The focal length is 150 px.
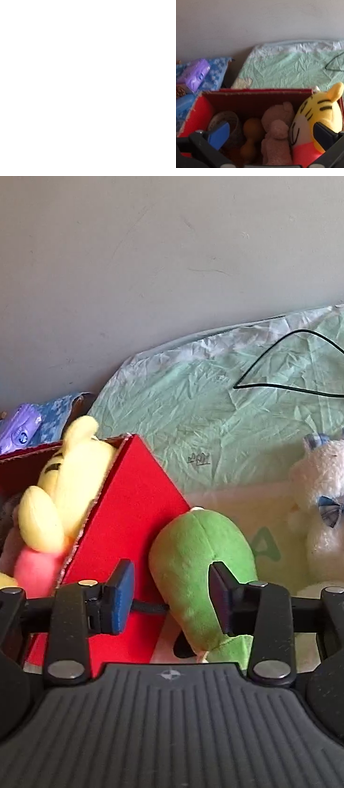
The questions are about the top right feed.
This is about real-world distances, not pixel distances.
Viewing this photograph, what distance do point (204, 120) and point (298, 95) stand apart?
0.22 metres

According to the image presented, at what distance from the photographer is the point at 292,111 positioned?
0.853 ft

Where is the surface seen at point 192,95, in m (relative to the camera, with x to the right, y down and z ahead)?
(-0.257, 0.043, 0.535)

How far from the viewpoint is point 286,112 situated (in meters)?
0.26

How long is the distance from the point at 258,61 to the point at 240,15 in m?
0.23

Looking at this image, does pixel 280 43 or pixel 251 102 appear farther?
pixel 280 43

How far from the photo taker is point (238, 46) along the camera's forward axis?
0.72 m

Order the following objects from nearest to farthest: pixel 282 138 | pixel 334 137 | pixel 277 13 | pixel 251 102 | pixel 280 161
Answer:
pixel 334 137 < pixel 280 161 < pixel 282 138 < pixel 251 102 < pixel 277 13

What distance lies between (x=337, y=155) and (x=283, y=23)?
1.950 feet

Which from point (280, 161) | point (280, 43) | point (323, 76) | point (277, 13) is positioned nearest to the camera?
point (280, 161)

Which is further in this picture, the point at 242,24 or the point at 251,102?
the point at 242,24

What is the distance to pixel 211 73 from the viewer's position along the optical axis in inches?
24.62

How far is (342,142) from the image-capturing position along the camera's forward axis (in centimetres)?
7.7

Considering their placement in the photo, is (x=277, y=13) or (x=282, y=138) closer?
(x=282, y=138)

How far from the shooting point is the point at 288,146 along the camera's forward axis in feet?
0.66

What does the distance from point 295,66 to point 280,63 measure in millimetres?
57

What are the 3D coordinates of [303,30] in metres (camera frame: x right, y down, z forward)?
(0.177, -0.222, 0.577)

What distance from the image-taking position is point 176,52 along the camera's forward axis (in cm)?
85.1

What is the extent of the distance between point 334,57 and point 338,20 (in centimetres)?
17.3

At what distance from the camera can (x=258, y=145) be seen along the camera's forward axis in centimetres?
30.8

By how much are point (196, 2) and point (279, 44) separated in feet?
1.47

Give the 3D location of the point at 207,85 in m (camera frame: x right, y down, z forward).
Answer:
(-0.211, 0.005, 0.578)

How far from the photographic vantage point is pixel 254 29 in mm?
635
